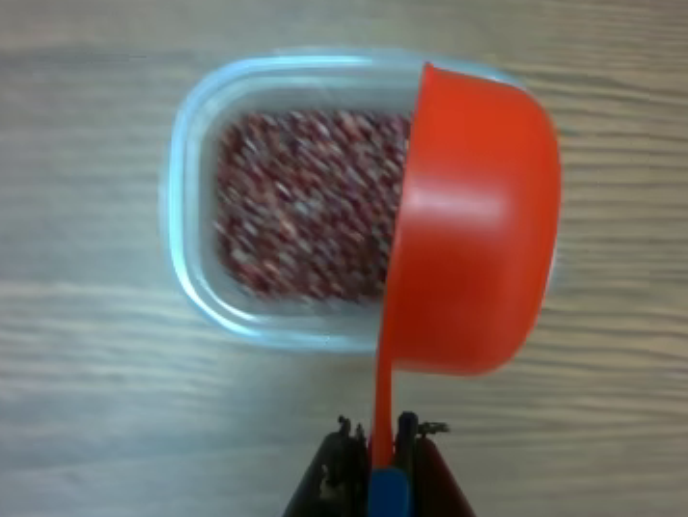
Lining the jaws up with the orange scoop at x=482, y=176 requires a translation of 0.01 m to the right and 0.04 m up.
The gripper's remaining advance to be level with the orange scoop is 0.03 m.
